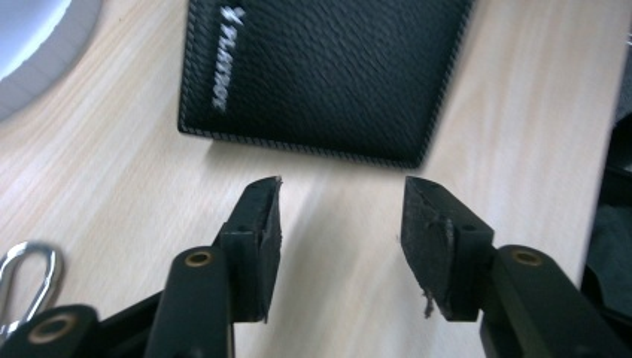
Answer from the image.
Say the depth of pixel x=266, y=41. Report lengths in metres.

Close to 0.119 m.

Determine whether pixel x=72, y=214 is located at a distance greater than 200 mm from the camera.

nope

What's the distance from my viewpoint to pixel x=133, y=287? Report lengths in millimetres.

I'd say 126 mm.

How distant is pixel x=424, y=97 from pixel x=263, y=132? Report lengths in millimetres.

It comes to 67 mm.

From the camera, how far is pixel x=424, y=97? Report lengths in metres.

Close to 0.133 m.

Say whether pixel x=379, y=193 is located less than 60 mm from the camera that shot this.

nope

